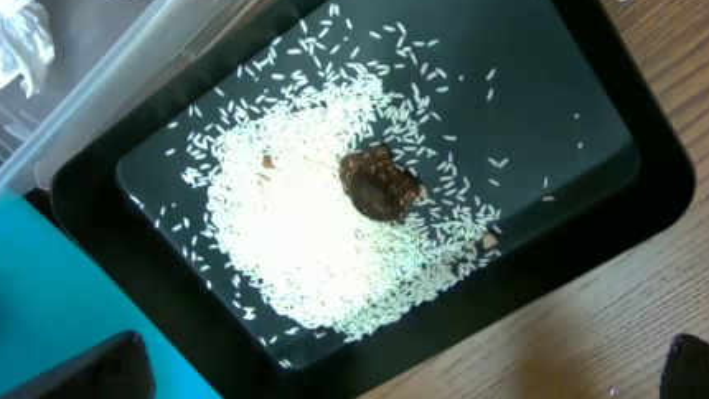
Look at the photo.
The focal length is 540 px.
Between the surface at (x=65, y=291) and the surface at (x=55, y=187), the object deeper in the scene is the surface at (x=65, y=291).
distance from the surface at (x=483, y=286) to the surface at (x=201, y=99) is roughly eighteen centimetres
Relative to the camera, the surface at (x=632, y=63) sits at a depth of twenty-one centimetres.
